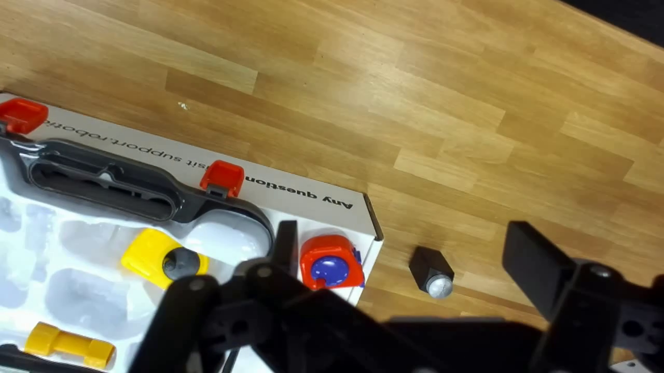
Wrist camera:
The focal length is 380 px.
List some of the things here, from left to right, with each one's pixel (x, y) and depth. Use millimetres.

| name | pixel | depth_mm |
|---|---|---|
| yellow plastic toy tool | [44, 339] | 333 |
| yellow plastic toy tool | [153, 255] | 320 |
| white cardboard box | [318, 208] | 399 |
| black hexagonal object | [425, 263] | 478 |

